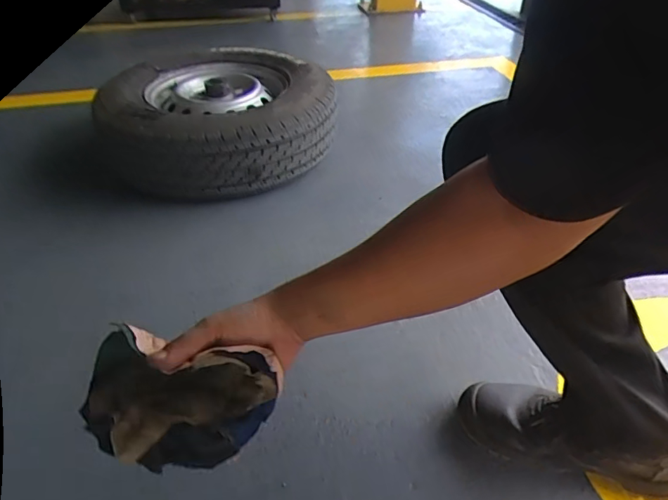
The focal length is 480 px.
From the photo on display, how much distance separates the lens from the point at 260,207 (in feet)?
3.84

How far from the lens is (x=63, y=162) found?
1196mm

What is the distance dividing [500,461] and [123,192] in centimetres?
98.4

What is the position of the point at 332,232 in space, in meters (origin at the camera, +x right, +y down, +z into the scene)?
(-0.004, -0.044, 1.167)

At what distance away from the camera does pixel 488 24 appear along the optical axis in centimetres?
229.1

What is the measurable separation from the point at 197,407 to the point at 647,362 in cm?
49.1

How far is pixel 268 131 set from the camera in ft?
3.62

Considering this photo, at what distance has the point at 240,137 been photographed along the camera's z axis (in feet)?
3.59

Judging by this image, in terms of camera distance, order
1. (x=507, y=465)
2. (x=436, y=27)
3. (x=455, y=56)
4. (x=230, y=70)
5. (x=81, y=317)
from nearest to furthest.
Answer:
(x=507, y=465) → (x=81, y=317) → (x=230, y=70) → (x=455, y=56) → (x=436, y=27)

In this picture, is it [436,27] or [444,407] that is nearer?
[444,407]

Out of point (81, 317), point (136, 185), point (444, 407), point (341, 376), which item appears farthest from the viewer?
point (136, 185)

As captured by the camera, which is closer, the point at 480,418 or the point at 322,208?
the point at 480,418

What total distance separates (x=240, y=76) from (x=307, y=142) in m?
0.42

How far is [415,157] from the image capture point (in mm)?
1361

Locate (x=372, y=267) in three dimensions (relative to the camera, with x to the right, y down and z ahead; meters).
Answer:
(0.034, 0.016, 0.426)

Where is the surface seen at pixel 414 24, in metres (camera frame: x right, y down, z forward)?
(0.401, -1.126, 2.394)

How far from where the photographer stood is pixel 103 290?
1062 millimetres

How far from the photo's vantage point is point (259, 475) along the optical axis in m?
0.66

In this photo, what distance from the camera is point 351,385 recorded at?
0.80 metres

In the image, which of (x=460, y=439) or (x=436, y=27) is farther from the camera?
(x=436, y=27)

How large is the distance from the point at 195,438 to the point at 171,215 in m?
0.83

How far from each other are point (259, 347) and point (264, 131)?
2.470 feet

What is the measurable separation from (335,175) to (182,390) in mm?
913
